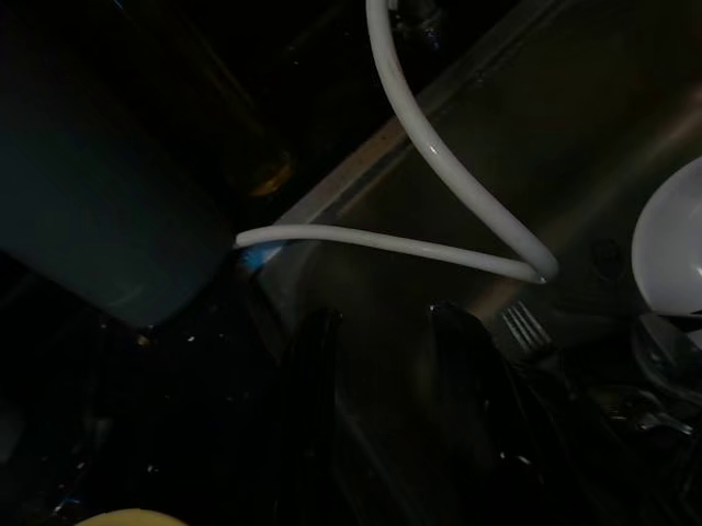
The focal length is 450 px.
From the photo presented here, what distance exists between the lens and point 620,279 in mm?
352

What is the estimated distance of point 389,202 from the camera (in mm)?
304

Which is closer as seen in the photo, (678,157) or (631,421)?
(631,421)

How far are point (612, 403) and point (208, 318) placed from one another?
0.269m

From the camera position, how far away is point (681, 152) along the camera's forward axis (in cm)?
37.4

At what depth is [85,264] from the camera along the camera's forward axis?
242 mm

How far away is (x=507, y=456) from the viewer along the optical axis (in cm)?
6.3

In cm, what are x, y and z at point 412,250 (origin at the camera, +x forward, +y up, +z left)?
(25.7, 0.2, -3.7)

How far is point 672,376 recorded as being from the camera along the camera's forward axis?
0.272 metres

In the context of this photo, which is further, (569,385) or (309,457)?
(569,385)

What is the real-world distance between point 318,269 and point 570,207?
24.0cm

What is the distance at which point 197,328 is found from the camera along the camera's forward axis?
0.922 feet

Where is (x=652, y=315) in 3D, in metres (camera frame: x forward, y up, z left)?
(0.300, -0.042, -0.207)

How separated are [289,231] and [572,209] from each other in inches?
10.12

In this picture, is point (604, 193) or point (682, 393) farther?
point (604, 193)

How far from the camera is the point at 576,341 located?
33.9cm

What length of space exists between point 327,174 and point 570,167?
223 mm
